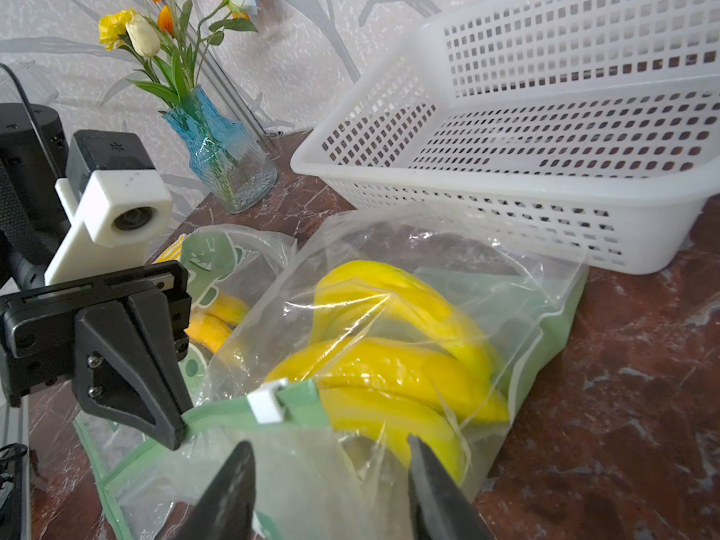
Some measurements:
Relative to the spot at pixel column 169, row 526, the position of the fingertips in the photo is higher.
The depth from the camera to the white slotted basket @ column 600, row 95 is 13 inches.
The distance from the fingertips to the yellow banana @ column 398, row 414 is 4 inches.
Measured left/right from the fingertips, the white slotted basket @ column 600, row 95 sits 10 inches to the right.
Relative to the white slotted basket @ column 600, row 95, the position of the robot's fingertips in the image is lower.
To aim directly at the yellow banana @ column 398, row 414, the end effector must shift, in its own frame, down.
